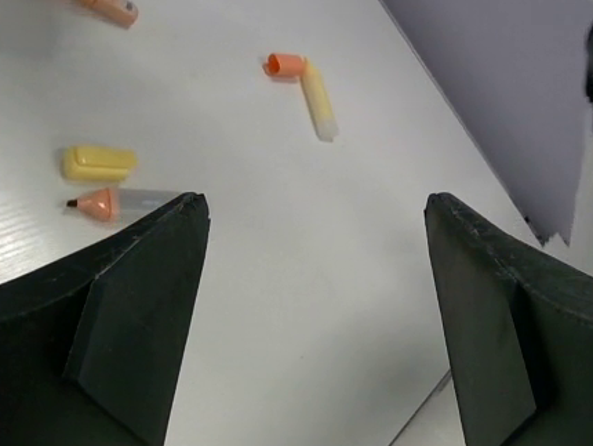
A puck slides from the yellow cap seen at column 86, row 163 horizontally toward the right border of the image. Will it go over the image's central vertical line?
yes
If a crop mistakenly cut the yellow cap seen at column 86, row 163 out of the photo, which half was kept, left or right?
right
